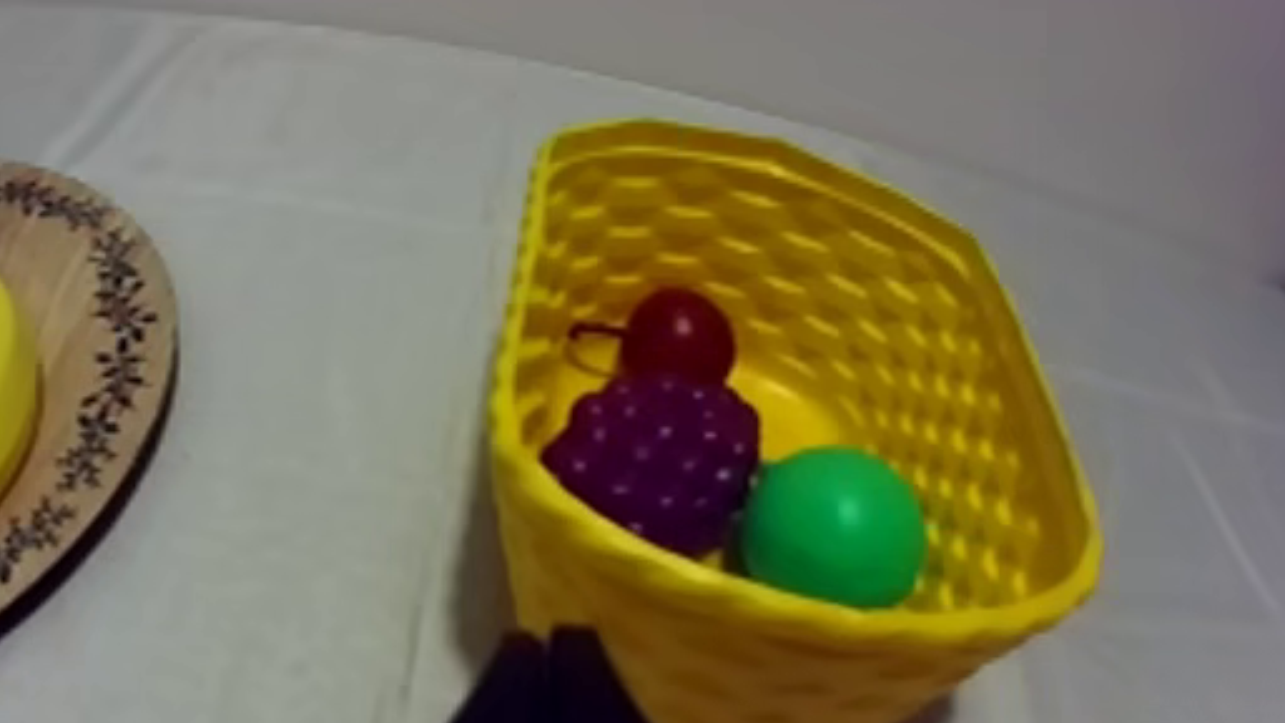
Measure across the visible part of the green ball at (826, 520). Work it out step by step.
Actual span: about 6.2 cm
Edges: (748, 501), (926, 545)
Span in pixels = sqrt((926 - 748)^2 + (545 - 501)^2) = 183 px
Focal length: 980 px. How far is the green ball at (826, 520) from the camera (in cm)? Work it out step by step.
Depth = focal length * actual span / span in pixels = 980 * 6.2 / 183 = 33.2 cm
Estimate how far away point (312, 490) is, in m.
0.330
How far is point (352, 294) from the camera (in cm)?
40.4
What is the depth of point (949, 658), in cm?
22.7
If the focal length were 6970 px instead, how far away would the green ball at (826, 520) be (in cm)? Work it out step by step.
Depth = focal length * actual span / span in pixels = 6970 * 6.2 / 183 = 236.1 cm
